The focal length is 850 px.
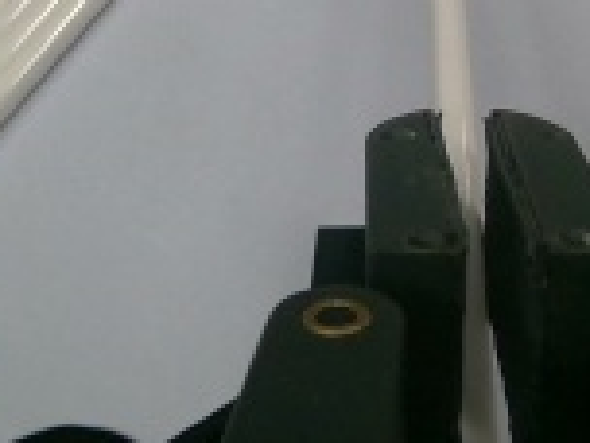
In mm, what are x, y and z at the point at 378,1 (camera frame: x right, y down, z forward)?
(17, -43, 163)

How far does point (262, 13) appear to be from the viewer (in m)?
0.170

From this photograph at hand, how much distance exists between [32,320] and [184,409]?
3.5 cm

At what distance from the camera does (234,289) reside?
0.147 metres

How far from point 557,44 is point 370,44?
3.5 centimetres

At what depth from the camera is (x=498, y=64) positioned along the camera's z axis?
5.89 inches

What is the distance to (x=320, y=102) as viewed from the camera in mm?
157

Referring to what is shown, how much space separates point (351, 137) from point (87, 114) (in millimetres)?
55

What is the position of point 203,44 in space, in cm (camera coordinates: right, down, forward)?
(-1.8, -3.6, 17.1)

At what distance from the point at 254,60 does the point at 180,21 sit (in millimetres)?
21

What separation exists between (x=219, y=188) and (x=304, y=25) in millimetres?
37

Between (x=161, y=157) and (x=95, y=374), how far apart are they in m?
0.041

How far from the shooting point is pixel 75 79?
0.577ft

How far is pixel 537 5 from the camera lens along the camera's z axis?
0.499 ft

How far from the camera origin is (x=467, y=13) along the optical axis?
15.4 centimetres

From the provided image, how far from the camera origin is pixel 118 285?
0.154 meters

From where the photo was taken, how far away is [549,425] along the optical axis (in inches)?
2.88

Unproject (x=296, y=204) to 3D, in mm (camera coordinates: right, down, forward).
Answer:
(1, -3, 150)
